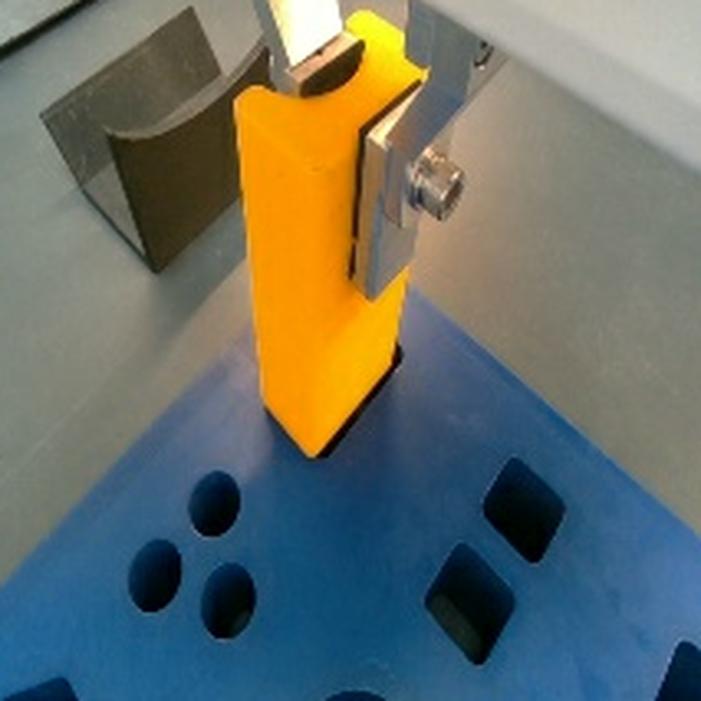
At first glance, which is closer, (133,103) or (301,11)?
(301,11)

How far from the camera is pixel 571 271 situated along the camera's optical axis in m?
0.299

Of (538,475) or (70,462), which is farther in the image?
(70,462)

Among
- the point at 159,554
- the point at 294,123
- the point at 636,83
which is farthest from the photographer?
the point at 159,554

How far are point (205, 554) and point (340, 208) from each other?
0.343 feet

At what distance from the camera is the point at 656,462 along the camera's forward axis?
249 mm

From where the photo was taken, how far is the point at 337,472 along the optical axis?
0.622ft

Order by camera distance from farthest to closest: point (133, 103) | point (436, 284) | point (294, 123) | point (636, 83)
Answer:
1. point (133, 103)
2. point (436, 284)
3. point (294, 123)
4. point (636, 83)

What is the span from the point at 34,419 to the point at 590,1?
27.3 cm

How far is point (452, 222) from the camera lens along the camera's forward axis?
1.029ft

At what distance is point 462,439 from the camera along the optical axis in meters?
0.196

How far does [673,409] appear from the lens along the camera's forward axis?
262 mm

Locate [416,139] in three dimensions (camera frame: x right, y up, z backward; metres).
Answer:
(0.014, 0.034, -0.112)

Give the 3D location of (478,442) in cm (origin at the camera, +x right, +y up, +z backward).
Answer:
(4.8, -2.6, -19.6)

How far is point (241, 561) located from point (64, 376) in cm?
15.0

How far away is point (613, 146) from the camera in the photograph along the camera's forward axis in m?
0.345

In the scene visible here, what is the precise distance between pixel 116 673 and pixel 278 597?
0.175 ft

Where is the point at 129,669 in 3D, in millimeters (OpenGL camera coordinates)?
(-70, -76, -159)

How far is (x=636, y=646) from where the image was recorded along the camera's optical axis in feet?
0.547

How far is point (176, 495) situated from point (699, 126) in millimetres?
171

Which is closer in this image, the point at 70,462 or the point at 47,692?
the point at 47,692

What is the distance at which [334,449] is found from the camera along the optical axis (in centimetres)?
19.4

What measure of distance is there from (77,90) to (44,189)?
5.4 cm
